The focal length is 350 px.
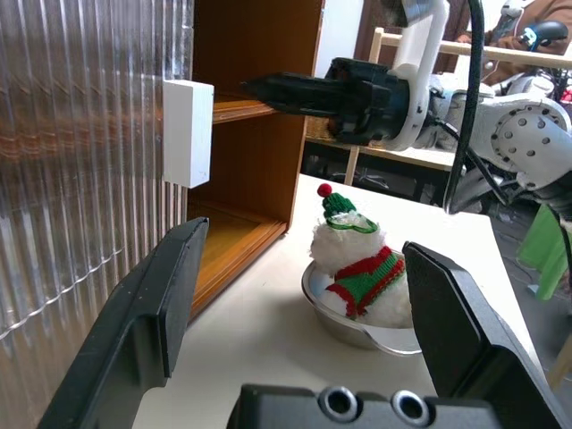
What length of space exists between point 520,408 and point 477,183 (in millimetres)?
264

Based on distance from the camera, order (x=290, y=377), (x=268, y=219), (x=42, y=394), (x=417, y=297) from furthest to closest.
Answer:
(x=268, y=219) → (x=290, y=377) → (x=42, y=394) → (x=417, y=297)

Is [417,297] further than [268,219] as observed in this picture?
No

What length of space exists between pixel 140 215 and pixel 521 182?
285mm

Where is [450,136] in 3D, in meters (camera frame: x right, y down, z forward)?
(0.127, -0.062, 0.270)

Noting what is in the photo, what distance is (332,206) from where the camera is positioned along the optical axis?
329mm

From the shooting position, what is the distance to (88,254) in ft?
0.573

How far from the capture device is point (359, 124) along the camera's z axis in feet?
0.832

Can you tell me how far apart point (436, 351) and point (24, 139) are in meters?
0.156

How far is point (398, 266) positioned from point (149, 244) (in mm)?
205

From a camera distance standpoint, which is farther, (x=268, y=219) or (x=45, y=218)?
(x=268, y=219)

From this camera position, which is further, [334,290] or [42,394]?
[334,290]

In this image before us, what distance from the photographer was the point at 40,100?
0.436 ft

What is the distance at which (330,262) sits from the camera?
0.317 m

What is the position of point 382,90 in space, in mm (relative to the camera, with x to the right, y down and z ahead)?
(67, -86, 240)

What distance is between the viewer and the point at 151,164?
198 mm

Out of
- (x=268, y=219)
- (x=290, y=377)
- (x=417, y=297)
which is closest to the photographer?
(x=417, y=297)

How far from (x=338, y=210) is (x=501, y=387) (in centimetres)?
26.0

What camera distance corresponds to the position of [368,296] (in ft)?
0.995

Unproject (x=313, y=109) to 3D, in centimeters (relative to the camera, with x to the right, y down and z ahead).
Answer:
(2.0, -7.6, 25.1)

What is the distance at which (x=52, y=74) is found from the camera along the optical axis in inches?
5.27

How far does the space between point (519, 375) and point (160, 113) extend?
0.626 ft

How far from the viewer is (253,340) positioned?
0.990ft
